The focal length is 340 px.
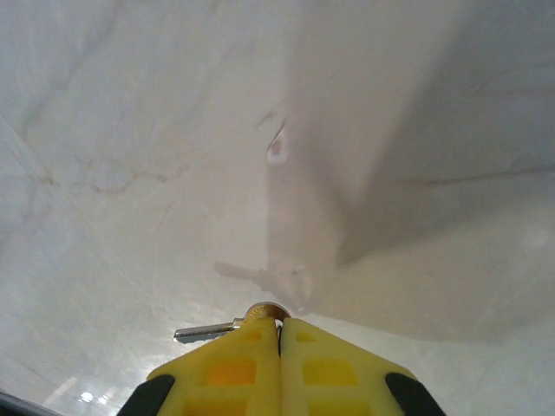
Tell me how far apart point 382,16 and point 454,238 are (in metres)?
0.05

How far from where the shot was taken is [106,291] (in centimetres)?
13.5

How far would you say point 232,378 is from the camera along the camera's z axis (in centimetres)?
7.3

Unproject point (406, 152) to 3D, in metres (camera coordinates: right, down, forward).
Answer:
(0.029, -0.012, 0.074)

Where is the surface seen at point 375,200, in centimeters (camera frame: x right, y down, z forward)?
(2.4, -0.2, 8.1)

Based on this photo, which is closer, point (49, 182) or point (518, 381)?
point (518, 381)

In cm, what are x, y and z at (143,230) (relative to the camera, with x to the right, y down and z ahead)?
(-4.3, 0.7, 11.3)

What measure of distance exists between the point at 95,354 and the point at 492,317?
161mm

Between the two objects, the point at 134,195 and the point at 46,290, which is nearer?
the point at 134,195

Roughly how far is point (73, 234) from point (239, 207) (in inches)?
2.94

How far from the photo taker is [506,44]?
0.199 feet

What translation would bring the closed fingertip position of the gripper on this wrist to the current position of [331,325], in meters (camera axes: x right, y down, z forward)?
(0.016, -0.001, 0.007)

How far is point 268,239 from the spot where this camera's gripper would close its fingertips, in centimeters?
2.7

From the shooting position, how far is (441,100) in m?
0.07

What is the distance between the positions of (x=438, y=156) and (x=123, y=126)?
0.08m

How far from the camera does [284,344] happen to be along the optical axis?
7.6 cm

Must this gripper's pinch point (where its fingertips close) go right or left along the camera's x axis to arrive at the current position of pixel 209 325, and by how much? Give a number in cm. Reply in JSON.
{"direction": "left", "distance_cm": 2.4}

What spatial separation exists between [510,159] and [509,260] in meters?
0.02

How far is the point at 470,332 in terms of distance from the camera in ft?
0.28

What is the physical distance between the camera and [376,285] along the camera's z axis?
3.52 inches

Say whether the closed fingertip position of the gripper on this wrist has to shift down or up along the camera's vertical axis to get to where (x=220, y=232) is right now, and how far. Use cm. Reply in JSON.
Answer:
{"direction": "up", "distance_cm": 2.8}

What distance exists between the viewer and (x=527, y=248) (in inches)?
2.86

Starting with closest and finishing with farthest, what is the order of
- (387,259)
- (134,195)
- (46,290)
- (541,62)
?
(541,62) → (387,259) → (134,195) → (46,290)

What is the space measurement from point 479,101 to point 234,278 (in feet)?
0.26

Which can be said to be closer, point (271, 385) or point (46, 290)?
point (271, 385)

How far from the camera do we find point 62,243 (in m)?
0.13

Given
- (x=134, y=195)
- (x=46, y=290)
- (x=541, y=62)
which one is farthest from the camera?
(x=46, y=290)
